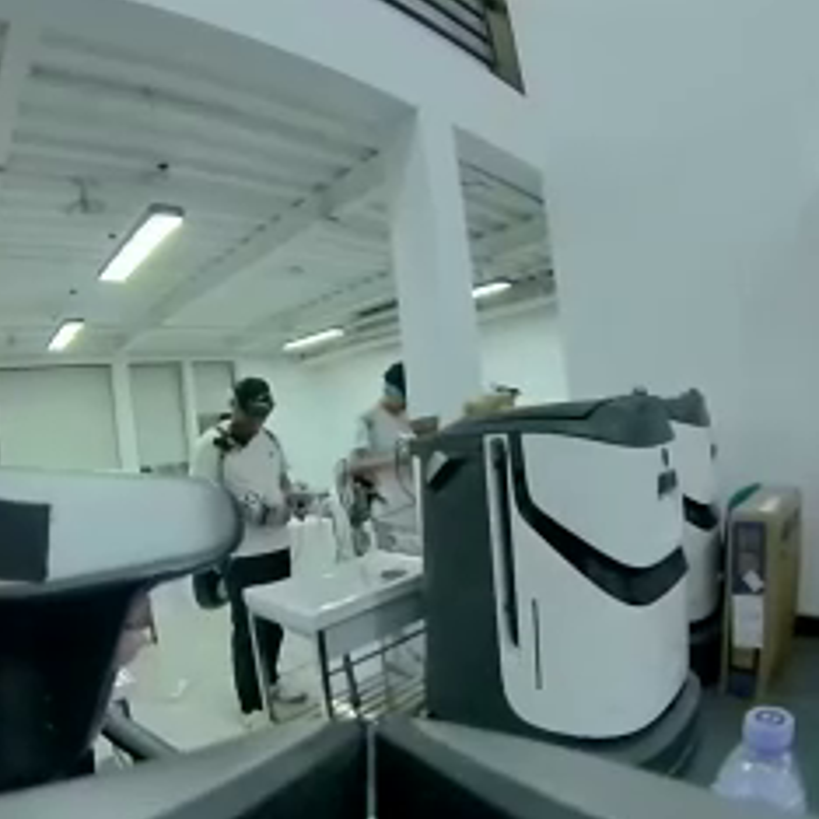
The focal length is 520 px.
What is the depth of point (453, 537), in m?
1.414
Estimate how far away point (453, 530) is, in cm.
141.2
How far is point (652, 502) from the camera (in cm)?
116.6
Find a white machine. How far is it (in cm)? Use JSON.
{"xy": [554, 505], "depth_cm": 119.2}
